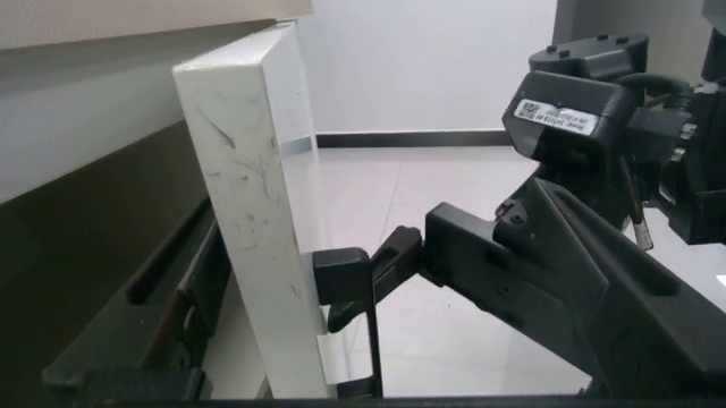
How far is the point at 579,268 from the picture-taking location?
9.2 cm

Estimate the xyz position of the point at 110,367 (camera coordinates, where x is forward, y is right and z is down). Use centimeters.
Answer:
(6.5, -4.4, 2.8)

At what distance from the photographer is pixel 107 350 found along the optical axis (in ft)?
0.224

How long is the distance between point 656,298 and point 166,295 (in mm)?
103

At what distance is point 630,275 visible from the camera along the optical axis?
0.268 feet

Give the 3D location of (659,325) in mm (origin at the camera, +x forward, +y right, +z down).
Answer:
(70, 57, 22)

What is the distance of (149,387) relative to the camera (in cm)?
6.3

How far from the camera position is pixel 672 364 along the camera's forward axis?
6.7 cm

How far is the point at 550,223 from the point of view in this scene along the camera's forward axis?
10.7cm

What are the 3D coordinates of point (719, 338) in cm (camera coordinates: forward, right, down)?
(6.8, 6.7, 2.3)

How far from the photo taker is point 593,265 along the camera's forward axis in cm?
8.7

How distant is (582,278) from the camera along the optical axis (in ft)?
0.296

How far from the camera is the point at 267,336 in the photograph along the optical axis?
11.7 centimetres
